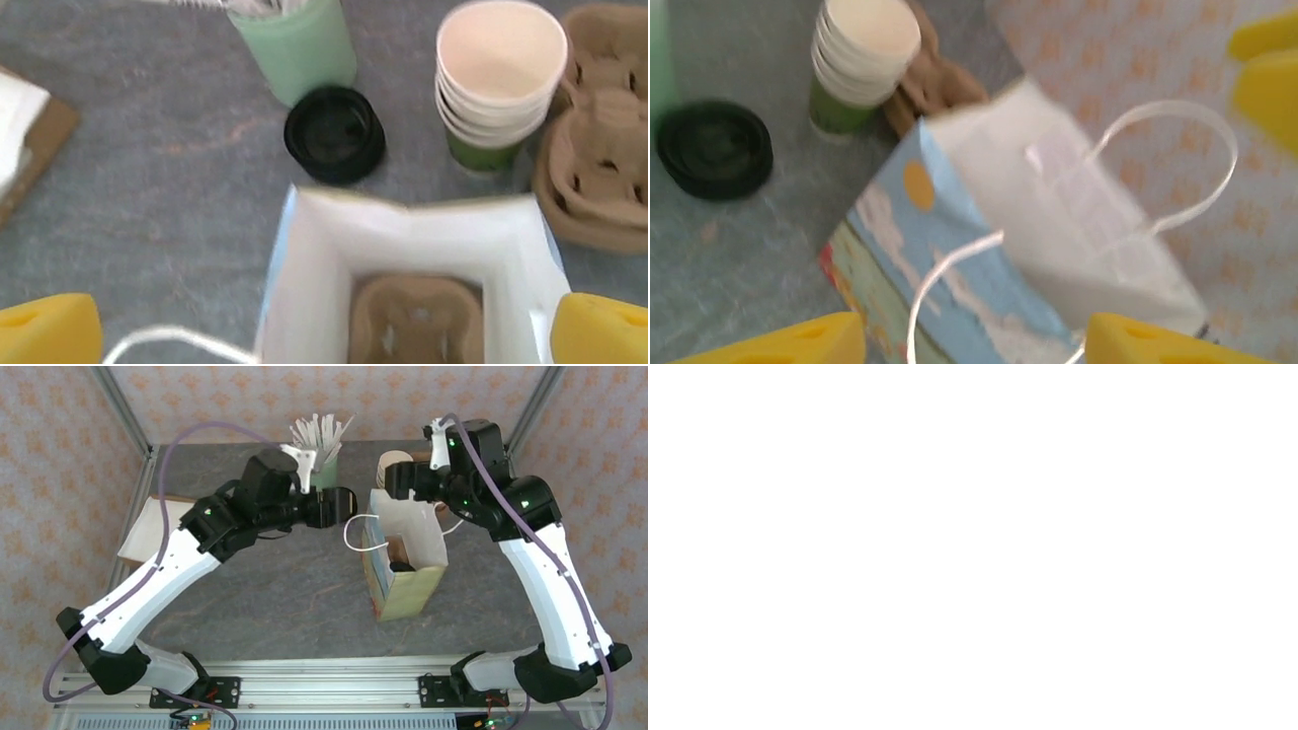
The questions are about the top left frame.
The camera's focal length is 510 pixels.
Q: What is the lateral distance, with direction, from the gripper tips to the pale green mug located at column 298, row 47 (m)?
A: 0.024m to the left
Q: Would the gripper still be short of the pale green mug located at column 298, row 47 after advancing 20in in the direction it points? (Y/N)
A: N
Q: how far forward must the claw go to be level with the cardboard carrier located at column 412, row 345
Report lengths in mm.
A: roughly 229mm
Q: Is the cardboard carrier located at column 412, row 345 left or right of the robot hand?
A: right
